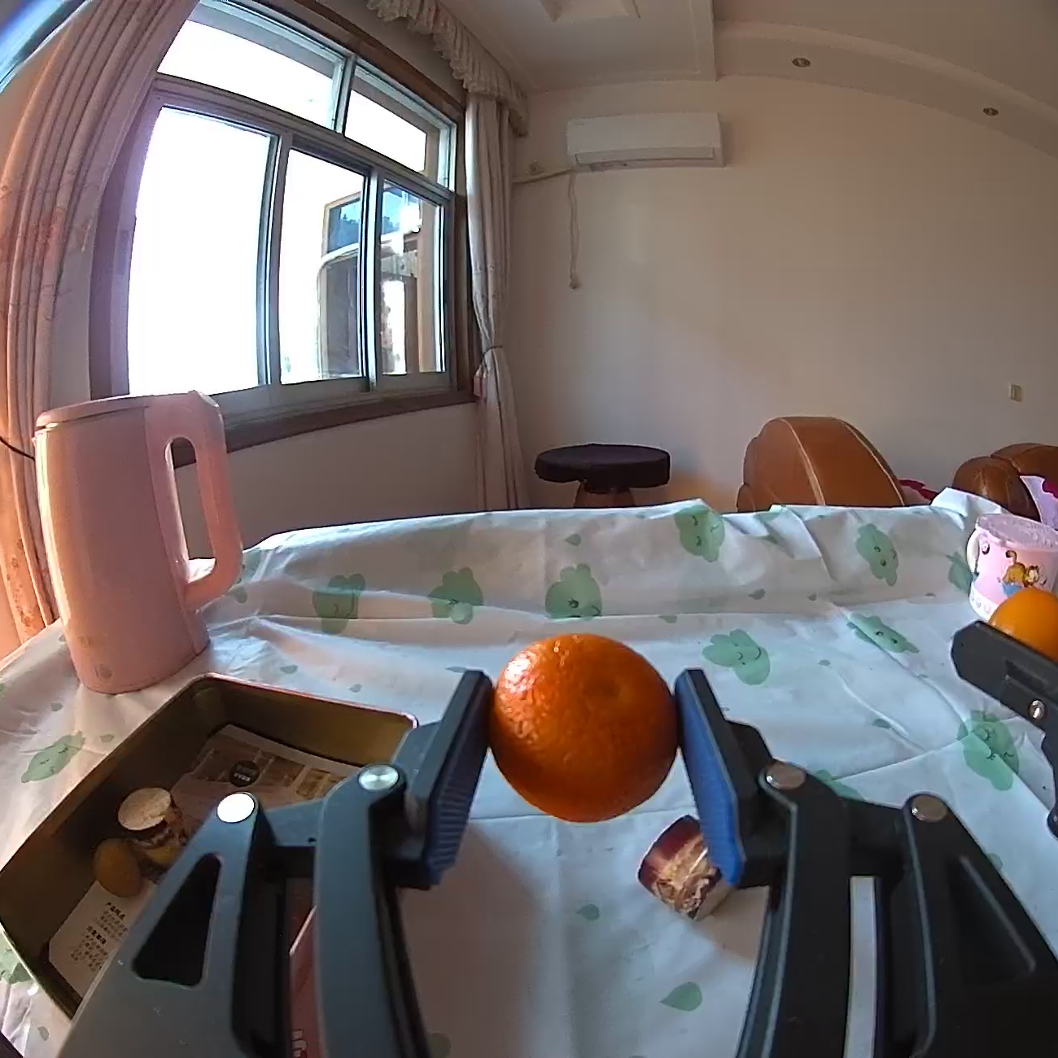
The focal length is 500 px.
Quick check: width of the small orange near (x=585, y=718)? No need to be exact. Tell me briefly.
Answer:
Measured across, the small orange near (x=585, y=718) comes to 4 cm.
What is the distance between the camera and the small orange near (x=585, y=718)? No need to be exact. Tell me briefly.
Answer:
In this image, the depth of the small orange near (x=585, y=718) is roughly 10 cm.
